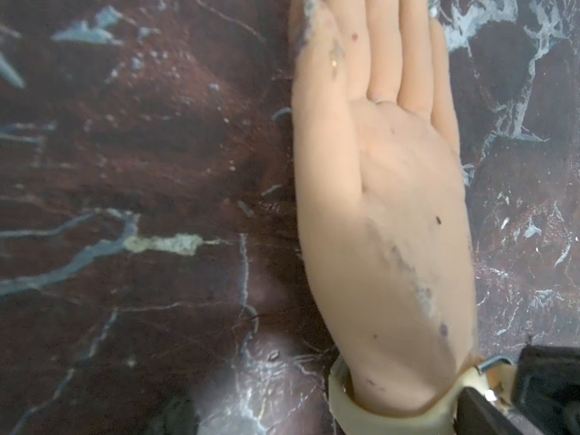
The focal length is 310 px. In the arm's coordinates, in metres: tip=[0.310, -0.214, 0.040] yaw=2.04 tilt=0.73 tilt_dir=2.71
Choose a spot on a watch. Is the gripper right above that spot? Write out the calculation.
Watch: at (393, 433)
Where the gripper would land: (283, 368)
Gap right in the image ≈ 0.018 m
Gap up in the image ≈ -0.010 m
Image right, in the arm's axes = (cos(yaw), sin(yaw)) = (cos(2.04), sin(2.04)) = (-0.452, 0.892)
Image up, in the arm's axes = (-sin(yaw), cos(yaw)) = (-0.892, -0.452)
Move = gap right × image right + gap up × image up = 0.018 × (-0.452, 0.892) + (-0.010) × (-0.892, -0.452) = (0.001, 0.021) m
Goal = tip + move = (0.310, -0.214) + (0.001, 0.021) = (0.311, -0.193) m
Length of the move = √(0.001² + 0.021²) = 0.021 m
Lined up (within 0.02 m)? 0.021 ≥ 0.02, so no
